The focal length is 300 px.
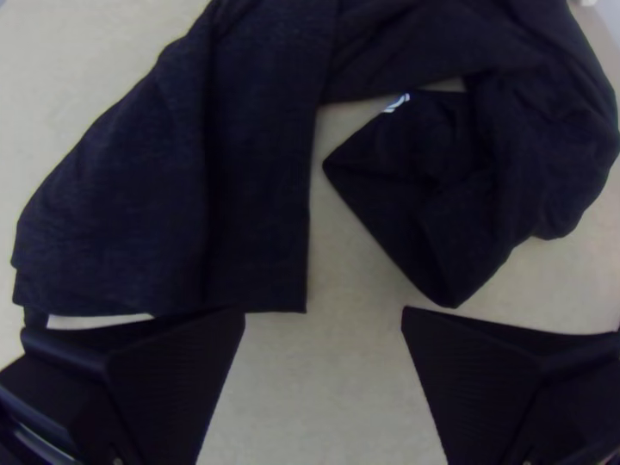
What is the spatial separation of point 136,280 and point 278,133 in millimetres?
99

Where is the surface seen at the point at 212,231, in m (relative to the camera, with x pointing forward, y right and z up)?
(0.141, -0.048, 0.001)

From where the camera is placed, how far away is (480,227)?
0.393ft

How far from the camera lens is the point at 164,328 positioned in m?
0.06

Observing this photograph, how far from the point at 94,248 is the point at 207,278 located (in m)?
0.06

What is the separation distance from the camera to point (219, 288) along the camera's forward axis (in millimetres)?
142

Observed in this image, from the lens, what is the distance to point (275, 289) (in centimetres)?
14.6

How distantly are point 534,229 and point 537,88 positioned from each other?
0.14 metres

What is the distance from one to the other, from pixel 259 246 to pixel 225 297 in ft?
0.10

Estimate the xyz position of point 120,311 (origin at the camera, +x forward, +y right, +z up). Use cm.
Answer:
(12.7, -9.9, -4.0)

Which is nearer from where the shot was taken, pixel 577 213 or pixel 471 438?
pixel 471 438

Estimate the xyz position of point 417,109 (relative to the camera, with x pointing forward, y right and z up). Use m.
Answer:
(0.149, 0.059, 0.069)

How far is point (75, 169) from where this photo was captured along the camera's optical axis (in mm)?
116

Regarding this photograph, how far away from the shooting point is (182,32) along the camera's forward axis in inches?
5.69

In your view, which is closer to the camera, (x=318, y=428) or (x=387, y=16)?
(x=387, y=16)

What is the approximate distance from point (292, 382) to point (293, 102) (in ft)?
0.48

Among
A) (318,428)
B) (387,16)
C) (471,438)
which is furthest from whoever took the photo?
(318,428)

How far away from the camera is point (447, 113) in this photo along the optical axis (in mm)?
148

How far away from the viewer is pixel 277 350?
0.490 feet

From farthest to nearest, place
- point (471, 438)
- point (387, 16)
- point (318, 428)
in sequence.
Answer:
point (318, 428)
point (387, 16)
point (471, 438)

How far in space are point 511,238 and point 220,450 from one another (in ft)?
0.67

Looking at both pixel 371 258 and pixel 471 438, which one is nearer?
pixel 471 438

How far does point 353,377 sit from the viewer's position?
0.505 ft
